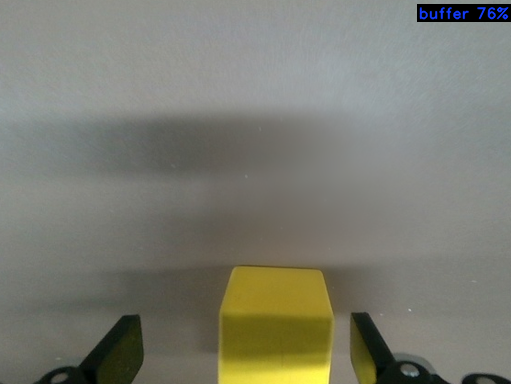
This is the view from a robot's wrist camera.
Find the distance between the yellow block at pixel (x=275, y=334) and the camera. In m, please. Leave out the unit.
0.155
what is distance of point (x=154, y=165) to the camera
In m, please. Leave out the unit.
0.192
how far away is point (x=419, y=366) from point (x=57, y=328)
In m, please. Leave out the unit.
0.205
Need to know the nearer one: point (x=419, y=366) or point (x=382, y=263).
point (x=419, y=366)
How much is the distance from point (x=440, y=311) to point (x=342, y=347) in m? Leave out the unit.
0.060
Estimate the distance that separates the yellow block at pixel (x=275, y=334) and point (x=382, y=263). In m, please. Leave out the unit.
0.077
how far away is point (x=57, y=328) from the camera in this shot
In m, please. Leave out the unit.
0.217
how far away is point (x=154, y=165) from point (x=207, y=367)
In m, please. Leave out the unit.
0.125
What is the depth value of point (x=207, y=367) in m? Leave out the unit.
0.215
